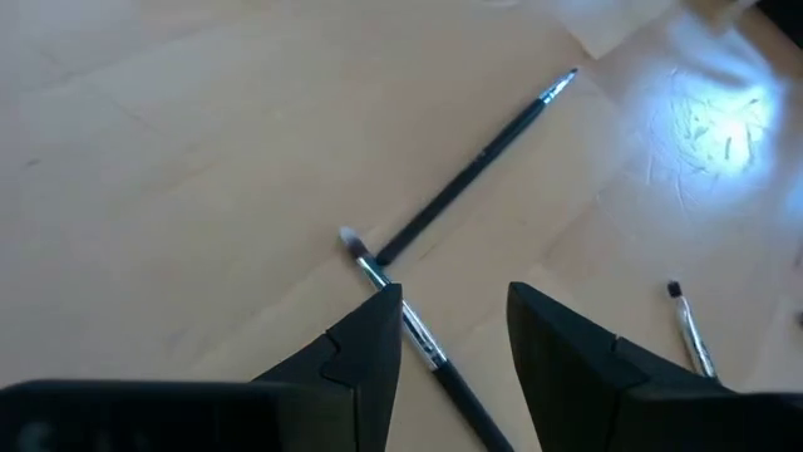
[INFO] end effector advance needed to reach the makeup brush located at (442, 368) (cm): 0.7
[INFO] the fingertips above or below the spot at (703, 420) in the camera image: above
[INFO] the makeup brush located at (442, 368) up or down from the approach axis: down
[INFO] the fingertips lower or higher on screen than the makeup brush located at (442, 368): higher
